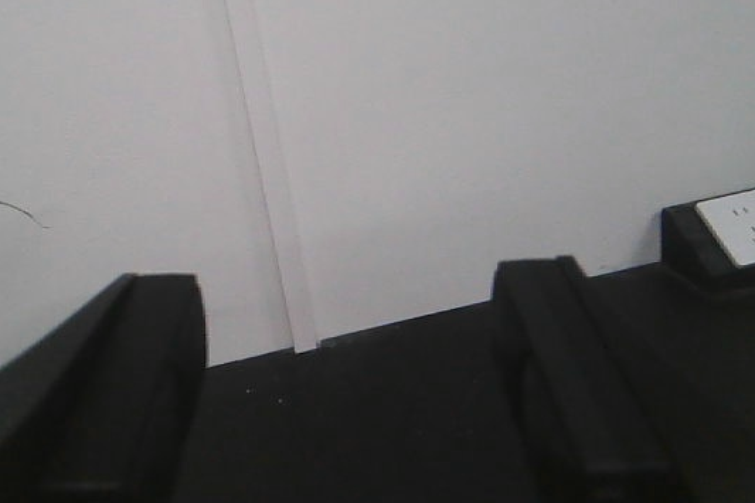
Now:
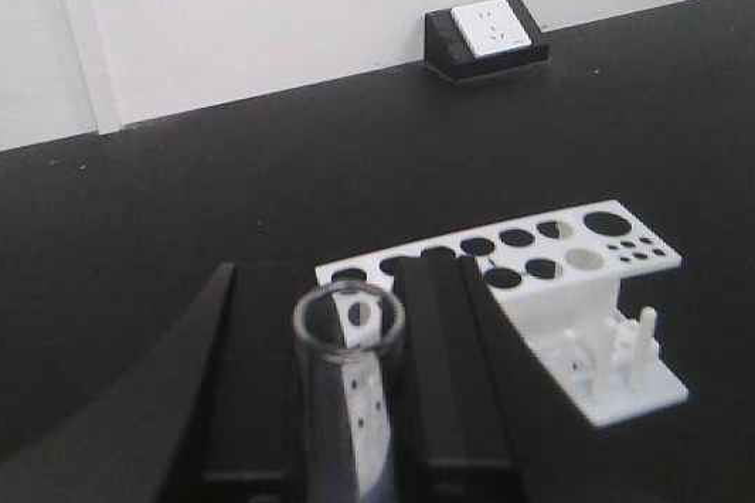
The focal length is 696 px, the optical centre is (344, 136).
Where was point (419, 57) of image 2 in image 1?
[655, 259]
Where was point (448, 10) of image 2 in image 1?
[691, 206]
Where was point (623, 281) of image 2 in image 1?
out of view
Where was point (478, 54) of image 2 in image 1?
[739, 263]
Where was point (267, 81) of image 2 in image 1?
[475, 289]
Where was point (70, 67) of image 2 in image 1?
[269, 280]
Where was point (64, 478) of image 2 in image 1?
on the gripper
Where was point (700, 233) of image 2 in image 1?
out of view
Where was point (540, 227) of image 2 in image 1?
out of view
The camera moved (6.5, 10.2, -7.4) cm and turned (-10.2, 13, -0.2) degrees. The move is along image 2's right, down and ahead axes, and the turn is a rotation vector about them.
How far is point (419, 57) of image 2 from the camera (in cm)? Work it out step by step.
In image 1: (655, 259)
Lens distortion: small
With the camera's turn undone = (655, 259) rotated by (10.2, -13, 0.2) degrees = (477, 130)
Parallax in y = 130 − 57 = 73 px
Pixels from centre = 130 − 136 = -6 px
Depth = (focal length × move down − pixels from centre × move ahead) / parallax = (696 × 10.2 − (-6) × (-7.4)) / 73 = (7099.2 − 44.4) / 73 = 7054.8 / 73 = 96.6 cm
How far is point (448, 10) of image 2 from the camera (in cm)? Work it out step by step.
In image 1: (691, 206)
Lens distortion: small
With the camera's turn undone = (691, 206) rotated by (10.2, -13, 0.2) degrees = (510, 81)
Parallax in y = 81 − 10 = 71 px
Pixels from centre = 81 − 136 = -55 px
Depth = (focal length × move down − pixels from centre × move ahead) / parallax = (696 × 10.2 − (-55) × (-7.4)) / 71 = (7099.2 − 407) / 71 = 6692.2 / 71 = 94.3 cm
